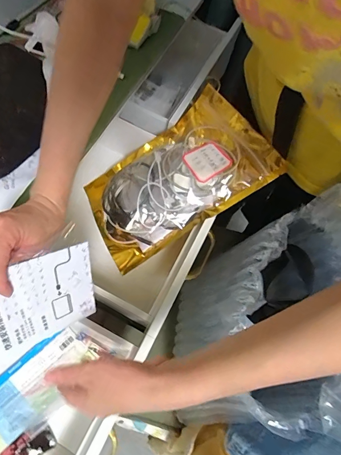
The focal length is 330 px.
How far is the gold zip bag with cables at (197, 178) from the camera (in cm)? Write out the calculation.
Opposite edges: (104, 244), (249, 123)
Real size ≈ 30.3 cm
Size in the image = √((249 - 104)² + (244 - 123)²) = 189 px
Distance = focal length · real size / size in the image = 330 · 30.3 / 189 = 52.9 cm
